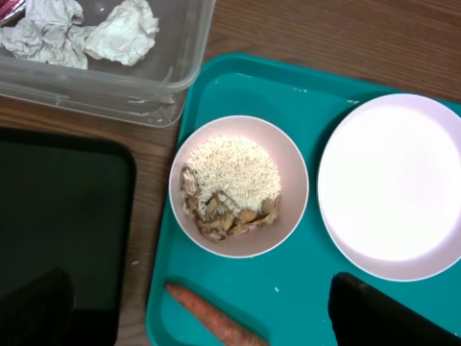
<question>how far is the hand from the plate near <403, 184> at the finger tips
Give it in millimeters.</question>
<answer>about 318 mm</answer>
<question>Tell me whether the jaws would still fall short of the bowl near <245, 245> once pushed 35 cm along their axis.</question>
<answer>no</answer>
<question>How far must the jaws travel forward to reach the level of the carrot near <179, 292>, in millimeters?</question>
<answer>about 143 mm</answer>
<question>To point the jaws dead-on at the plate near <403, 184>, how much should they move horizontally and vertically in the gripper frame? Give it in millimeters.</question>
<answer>right: 214 mm and down: 82 mm</answer>
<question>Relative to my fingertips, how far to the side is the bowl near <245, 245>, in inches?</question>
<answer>right: 1.5 in</answer>
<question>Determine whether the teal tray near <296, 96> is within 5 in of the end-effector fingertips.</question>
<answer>no</answer>
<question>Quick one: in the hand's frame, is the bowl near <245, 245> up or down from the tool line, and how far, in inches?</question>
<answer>down: 4.2 in</answer>
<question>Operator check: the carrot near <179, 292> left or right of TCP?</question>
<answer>left</answer>
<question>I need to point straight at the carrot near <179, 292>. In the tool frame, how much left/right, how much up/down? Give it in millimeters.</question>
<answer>left: 22 mm and down: 156 mm</answer>
